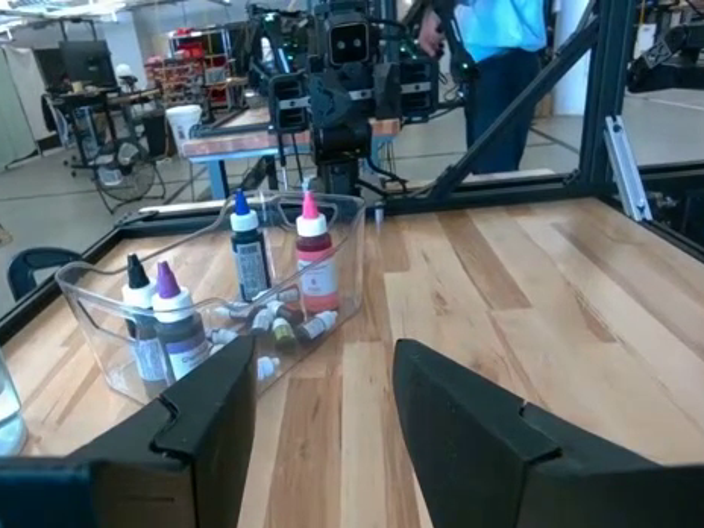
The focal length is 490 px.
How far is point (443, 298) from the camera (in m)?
0.49
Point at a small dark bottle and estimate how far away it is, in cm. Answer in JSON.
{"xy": [245, 222], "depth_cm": 50.3}
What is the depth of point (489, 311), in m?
0.46
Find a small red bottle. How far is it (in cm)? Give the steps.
Position in the image: (314, 248)
Opposite edges: (308, 191), (322, 310)
Apparent size = √((322 − 308)² + (310 − 191)²) = 120 px
True size ≈ 11.2 cm
Distance from the camera = focal length × true size ÷ apparent size = 490 × 11.2 ÷ 120 = 45.7 cm
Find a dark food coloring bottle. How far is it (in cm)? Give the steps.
Position in the image: (181, 328)
Opposite edges: (159, 324), (194, 311)
Apparent size = √((194 − 159)² + (324 − 311)²) = 37 px
True size ≈ 2.7 cm
Distance from the camera = focal length × true size ÷ apparent size = 490 × 2.7 ÷ 37 = 35.8 cm
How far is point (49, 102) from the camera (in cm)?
354.4
